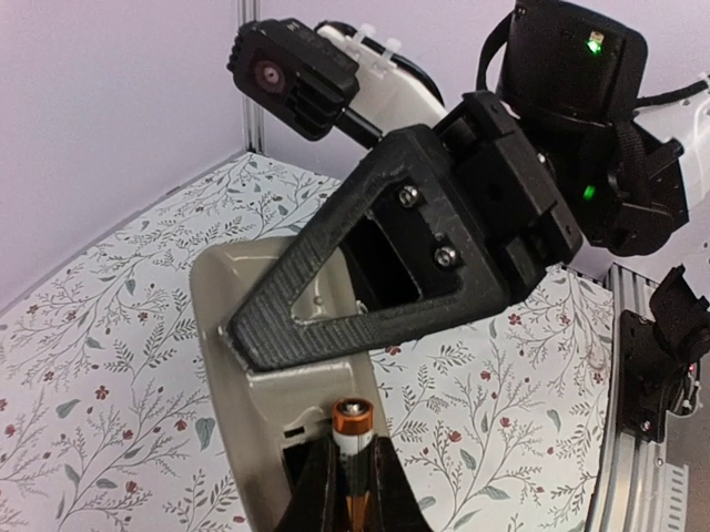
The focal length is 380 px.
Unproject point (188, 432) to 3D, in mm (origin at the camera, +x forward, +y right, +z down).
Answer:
(302, -151, 158)

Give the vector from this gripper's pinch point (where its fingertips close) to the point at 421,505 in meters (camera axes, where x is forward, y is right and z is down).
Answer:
(0.177, 0.058, 0.153)

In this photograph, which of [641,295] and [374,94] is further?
[641,295]

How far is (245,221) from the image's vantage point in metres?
0.55

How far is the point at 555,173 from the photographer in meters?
0.17

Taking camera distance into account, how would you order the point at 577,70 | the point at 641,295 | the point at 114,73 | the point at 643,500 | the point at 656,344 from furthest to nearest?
1. the point at 641,295
2. the point at 114,73
3. the point at 656,344
4. the point at 643,500
5. the point at 577,70

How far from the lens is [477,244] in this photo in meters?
0.11

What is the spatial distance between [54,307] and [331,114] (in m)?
0.47

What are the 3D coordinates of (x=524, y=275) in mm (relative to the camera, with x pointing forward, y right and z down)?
(108, 53, 5)

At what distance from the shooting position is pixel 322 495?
0.216 ft

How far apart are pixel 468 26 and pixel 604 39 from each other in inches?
16.58

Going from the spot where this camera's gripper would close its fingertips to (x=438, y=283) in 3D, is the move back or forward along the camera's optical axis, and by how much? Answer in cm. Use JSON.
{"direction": "forward", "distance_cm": 2.1}

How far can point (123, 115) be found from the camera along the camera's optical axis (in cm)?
47.9

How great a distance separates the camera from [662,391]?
310mm

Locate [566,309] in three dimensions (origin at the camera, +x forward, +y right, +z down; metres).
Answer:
(0.450, 0.287, 0.066)

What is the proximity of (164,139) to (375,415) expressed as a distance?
2.044ft

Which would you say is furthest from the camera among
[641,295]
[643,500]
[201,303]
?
[641,295]

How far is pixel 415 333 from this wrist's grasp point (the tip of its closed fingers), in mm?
38

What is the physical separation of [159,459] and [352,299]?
11.47 inches

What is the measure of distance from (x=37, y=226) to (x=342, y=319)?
54.8 cm

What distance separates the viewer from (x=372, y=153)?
11.0 cm

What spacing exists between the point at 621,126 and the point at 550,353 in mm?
318

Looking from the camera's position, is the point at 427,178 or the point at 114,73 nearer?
the point at 427,178

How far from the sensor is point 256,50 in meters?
0.13

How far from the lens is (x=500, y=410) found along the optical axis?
13.42 inches

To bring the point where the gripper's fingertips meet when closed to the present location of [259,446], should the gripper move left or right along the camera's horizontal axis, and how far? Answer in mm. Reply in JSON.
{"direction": "left", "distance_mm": 24}

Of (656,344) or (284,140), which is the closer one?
(656,344)
